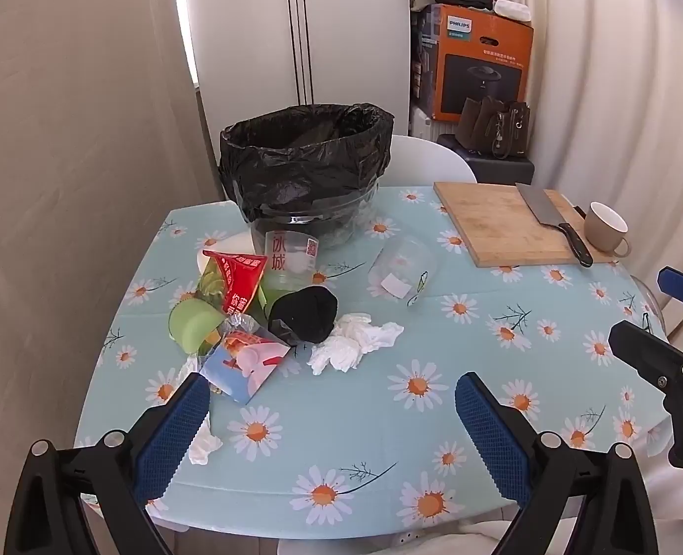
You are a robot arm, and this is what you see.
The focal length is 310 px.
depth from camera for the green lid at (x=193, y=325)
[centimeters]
The depth of the green lid at (x=193, y=325) is 32.0 centimeters.

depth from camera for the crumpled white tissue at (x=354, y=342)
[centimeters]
The depth of the crumpled white tissue at (x=354, y=342) is 32.9 centimeters.

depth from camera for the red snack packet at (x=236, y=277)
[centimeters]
The depth of the red snack packet at (x=236, y=277) is 37.1 centimeters.

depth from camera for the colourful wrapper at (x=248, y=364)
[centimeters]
The depth of the colourful wrapper at (x=248, y=364) is 31.1 centimeters.

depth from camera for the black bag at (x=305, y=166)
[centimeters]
The depth of the black bag at (x=305, y=166) is 34.3 centimeters.

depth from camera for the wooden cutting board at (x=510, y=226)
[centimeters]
The depth of the wooden cutting board at (x=510, y=226) is 50.5 centimeters.

